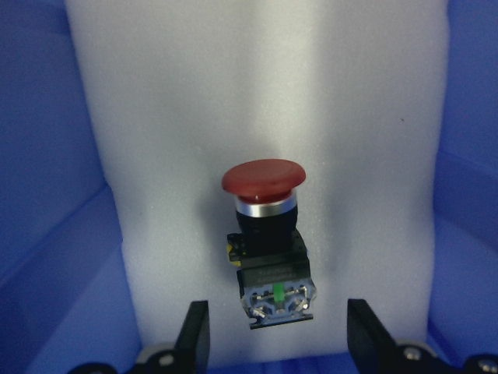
**Question:** Which of the red button at (260, 181) or the white foam has the larger y coordinate if y increases upward in the image?
**Answer:** the white foam

**Question:** If a waterline drawn on the image rose steadily from its bottom edge, which of the red button at (260, 181) or the white foam would it reach last?
**Answer:** the white foam

